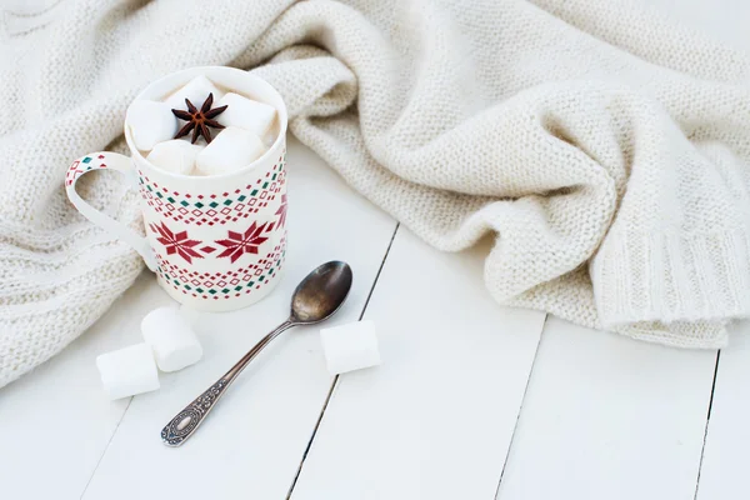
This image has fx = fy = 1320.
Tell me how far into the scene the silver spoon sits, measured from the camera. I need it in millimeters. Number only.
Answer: 667
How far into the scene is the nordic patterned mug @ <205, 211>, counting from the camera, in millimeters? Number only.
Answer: 610
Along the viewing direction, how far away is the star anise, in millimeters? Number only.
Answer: 627
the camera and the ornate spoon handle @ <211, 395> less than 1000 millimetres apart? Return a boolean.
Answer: true
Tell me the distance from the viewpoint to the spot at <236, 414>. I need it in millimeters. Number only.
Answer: 637
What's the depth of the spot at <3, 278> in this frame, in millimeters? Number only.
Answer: 650
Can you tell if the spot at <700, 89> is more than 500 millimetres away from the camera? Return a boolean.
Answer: true
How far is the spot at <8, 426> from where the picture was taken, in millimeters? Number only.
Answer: 630
